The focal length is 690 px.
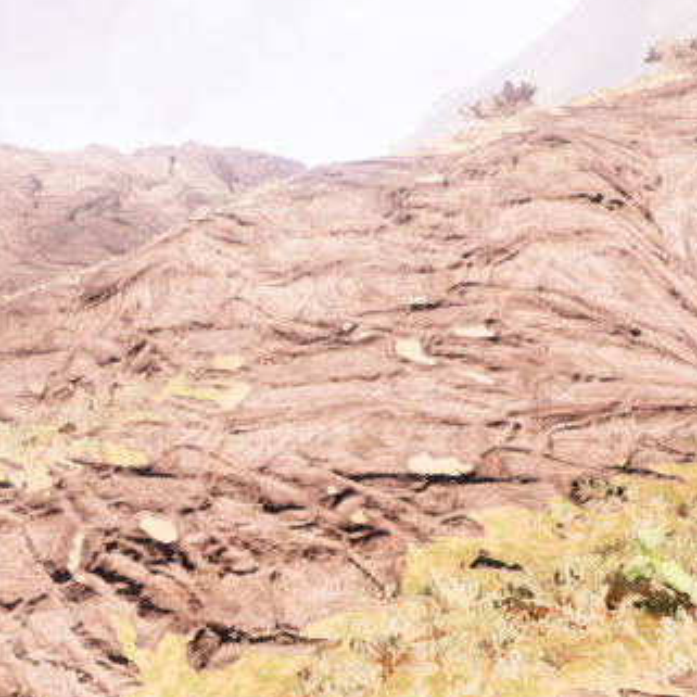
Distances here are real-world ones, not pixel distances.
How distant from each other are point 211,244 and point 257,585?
6886 millimetres

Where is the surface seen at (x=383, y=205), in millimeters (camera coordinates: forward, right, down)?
(11361, 451, -2133)

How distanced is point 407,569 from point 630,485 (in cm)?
186

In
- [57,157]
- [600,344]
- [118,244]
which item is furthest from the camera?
[57,157]

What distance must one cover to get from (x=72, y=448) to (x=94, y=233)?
25.1 metres

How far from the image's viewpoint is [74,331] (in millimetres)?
10618

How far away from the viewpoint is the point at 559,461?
241 inches

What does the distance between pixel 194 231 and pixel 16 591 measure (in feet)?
23.6

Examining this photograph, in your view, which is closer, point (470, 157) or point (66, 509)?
point (66, 509)

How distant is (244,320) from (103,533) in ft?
14.4

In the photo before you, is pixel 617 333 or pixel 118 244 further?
pixel 118 244

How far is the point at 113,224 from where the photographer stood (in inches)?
1240

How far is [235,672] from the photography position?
456 cm

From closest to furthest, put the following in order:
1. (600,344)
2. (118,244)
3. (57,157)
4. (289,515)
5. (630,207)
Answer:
(289,515)
(600,344)
(630,207)
(118,244)
(57,157)

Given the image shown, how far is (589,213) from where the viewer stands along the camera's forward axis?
10.0 m

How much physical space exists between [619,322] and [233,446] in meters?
4.69

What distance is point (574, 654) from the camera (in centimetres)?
361

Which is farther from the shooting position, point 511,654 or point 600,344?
point 600,344

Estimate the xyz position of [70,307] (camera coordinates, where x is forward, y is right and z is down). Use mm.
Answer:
(11161, -4608, -661)

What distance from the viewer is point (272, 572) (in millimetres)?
5450

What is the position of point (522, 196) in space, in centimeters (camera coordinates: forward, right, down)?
(1043, 231, -201)

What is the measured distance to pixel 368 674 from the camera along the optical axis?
377cm

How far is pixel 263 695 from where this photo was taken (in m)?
4.28
